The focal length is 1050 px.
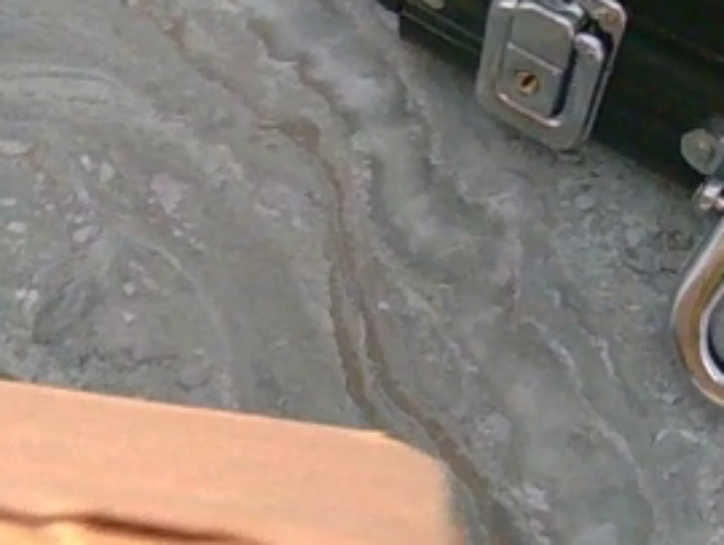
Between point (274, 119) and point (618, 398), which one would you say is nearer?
point (618, 398)

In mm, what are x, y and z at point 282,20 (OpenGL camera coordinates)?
(-20, 64, -262)

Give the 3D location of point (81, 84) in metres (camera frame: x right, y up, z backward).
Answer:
(-0.069, 0.046, -0.252)

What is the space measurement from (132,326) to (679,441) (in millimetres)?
112

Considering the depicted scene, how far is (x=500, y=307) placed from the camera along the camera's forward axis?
22.1cm

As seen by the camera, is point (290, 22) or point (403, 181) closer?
point (403, 181)

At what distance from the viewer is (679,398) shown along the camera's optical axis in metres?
0.21

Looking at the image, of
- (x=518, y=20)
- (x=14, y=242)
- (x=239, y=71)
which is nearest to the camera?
(x=518, y=20)

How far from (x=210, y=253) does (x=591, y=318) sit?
0.267 ft

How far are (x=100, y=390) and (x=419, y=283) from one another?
70mm

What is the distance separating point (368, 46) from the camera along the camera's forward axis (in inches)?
10.16

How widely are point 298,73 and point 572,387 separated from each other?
0.10m

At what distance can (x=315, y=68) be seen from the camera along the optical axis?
0.25 meters

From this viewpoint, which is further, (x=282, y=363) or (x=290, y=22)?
(x=290, y=22)

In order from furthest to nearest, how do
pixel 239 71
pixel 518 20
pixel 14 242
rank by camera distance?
pixel 239 71 > pixel 14 242 > pixel 518 20

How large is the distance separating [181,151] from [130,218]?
21mm

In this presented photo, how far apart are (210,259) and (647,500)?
0.330 feet

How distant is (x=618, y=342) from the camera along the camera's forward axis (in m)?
0.22

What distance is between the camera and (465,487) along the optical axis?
20.1 centimetres

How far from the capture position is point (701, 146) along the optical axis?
0.21 metres

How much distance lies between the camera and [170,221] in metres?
0.23

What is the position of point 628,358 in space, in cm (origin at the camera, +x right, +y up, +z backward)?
(5.3, -1.7, -21.5)

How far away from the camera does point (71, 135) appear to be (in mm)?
244
